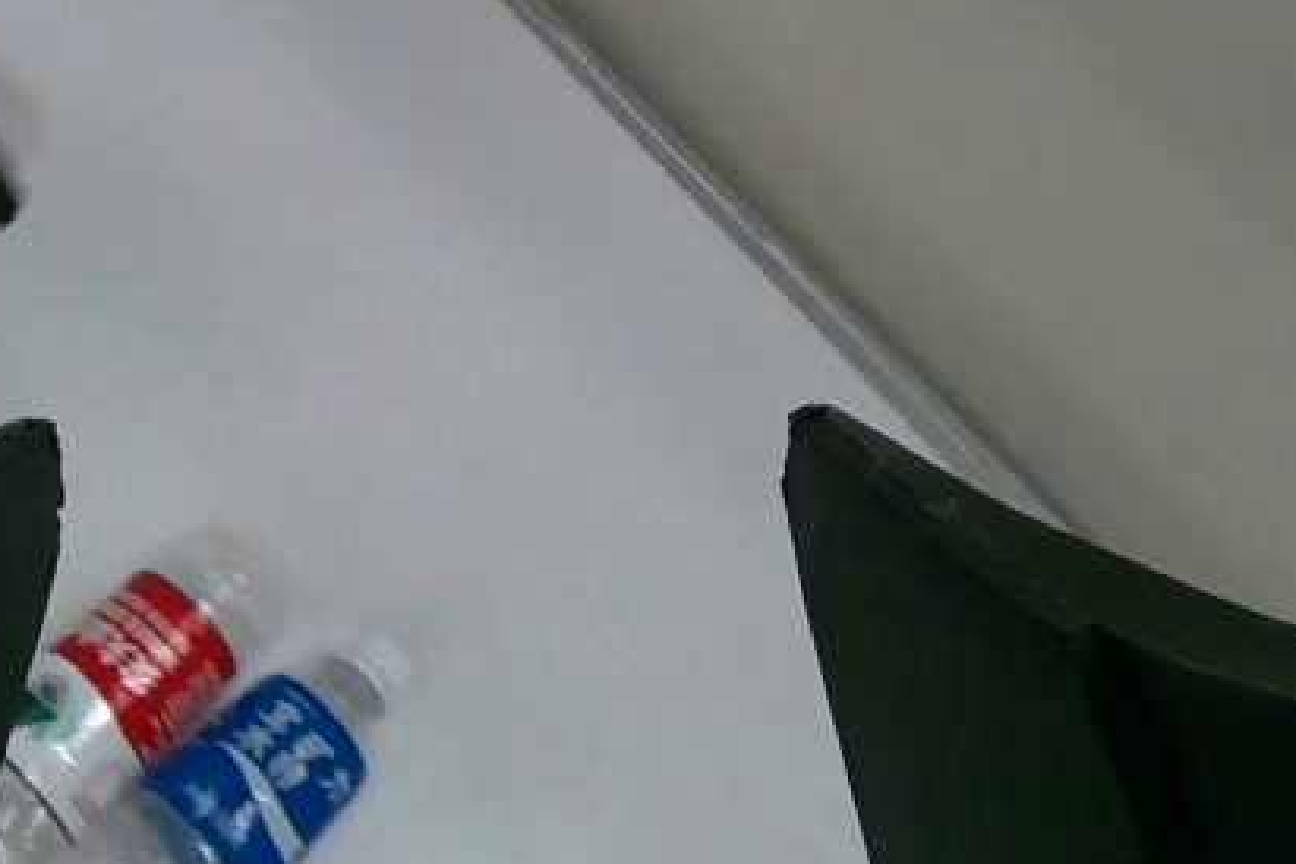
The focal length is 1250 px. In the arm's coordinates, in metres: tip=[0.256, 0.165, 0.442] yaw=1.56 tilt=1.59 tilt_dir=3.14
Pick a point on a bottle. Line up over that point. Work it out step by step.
Bottle: at (231, 808)
Going straight down, the gripper lands: below the picture
Offset right in the picture ≈ 0.004 m
Offset up in the picture ≈ 0.072 m
Picture right, in the arm's axes = (cos(yaw), sin(yaw)) = (cos(1.56), sin(1.56)) = (0.011, 1.000)
Picture up, in the arm's axes = (-sin(yaw), cos(yaw)) = (-1.000, 0.011)
Move = offset right · picture right + offset up · picture up = 0.004 · (0.011, 1.000) + 0.072 · (-1.000, 0.011) = (-0.072, 0.005) m
New position = tip + move = (0.256, 0.165) + (-0.072, 0.005) = (0.184, 0.170) m
Length of the move = √((-0.072)² + 0.005²) = 0.072 m
Lined up before the move (within 0.02 m)? 0.072 ≥ 0.02, so no
